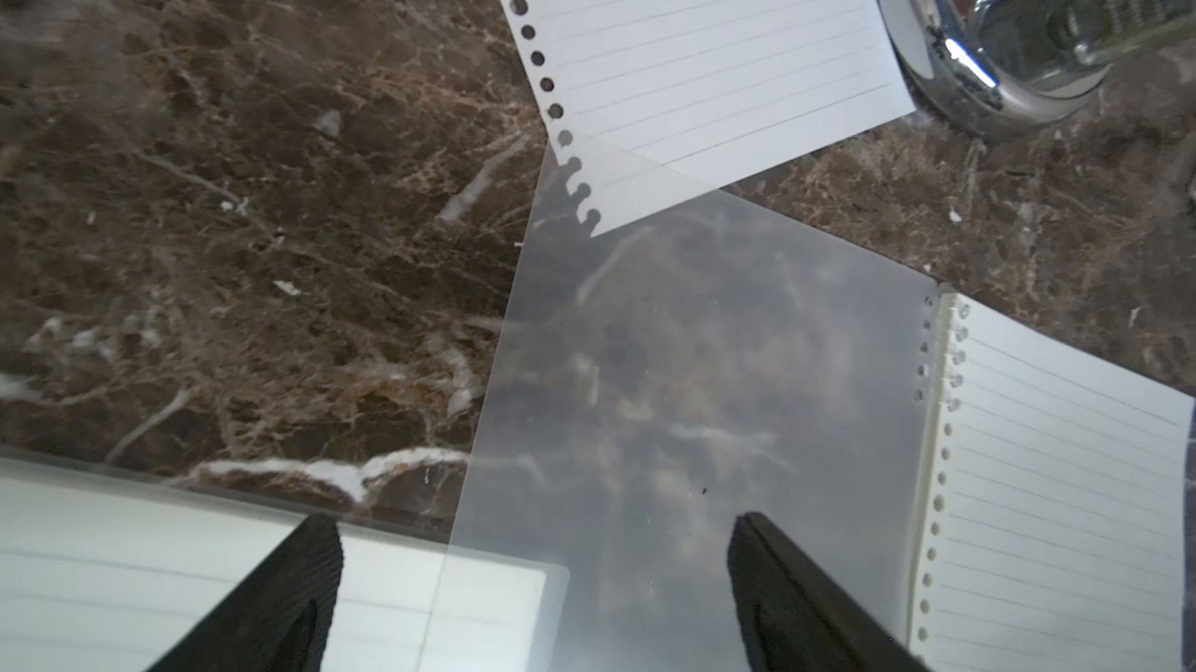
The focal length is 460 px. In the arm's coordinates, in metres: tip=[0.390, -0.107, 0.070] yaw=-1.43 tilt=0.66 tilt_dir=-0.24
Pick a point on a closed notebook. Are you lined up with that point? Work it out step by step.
Closed notebook: at (91, 567)
Where the gripper would land, going straight down: (485, 471)
Gap right in the picture ≈ -0.101 m
Gap up in the picture ≈ -0.014 m
Picture right, in the arm's axes = (cos(yaw), sin(yaw)) = (cos(-1.43), sin(-1.43)) = (0.140, -0.990)
Picture up, in the arm's axes = (-sin(yaw), cos(yaw)) = (0.990, 0.140)
Move = gap right × picture right + gap up × picture up = -0.101 × (0.140, -0.990) + (-0.014) × (0.990, 0.140) = (-0.028, 0.098) m
Goal = tip + move = (0.390, -0.107) + (-0.028, 0.098) = (0.362, -0.009) m
Length of the move = √((-0.028)² + 0.098²) = 0.102 m
Lined up (within 0.02 m)? 0.102 ≥ 0.02, so no
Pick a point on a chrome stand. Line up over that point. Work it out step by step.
Chrome stand: at (993, 9)
Where the gripper would land, going straight down: (485, 471)
Gap right in the picture ≈ 0.236 m
Gap up in the picture ≈ 0.183 m
Picture right, in the arm's axes = (cos(yaw), sin(yaw)) = (cos(-1.43), sin(-1.43)) = (0.140, -0.990)
Picture up, in the arm's axes = (-sin(yaw), cos(yaw)) = (0.990, 0.140)
Move = gap right × picture right + gap up × picture up = 0.236 × (0.140, -0.990) + 0.183 × (0.990, 0.140) = (0.214, -0.208) m
Goal = tip + move = (0.390, -0.107) + (0.214, -0.208) = (0.604, -0.315) m
Length of the move = √(0.214² + (-0.208)²) = 0.298 m
Lined up before moving (within 0.02 m)? 0.298 ≥ 0.02, so no
